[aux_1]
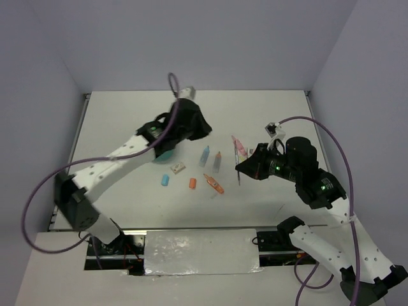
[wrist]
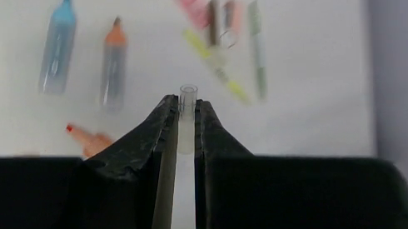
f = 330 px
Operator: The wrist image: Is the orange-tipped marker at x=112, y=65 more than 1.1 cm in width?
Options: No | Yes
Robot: Yes
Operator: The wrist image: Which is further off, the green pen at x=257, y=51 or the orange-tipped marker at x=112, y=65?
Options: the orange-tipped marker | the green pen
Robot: the green pen
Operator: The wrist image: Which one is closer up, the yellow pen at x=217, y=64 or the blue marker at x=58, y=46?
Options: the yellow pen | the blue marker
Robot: the blue marker
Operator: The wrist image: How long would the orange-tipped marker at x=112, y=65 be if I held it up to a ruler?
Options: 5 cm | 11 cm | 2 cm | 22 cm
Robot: 11 cm
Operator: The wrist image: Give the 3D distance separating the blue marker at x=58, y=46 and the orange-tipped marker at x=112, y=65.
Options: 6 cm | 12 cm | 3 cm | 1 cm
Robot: 6 cm
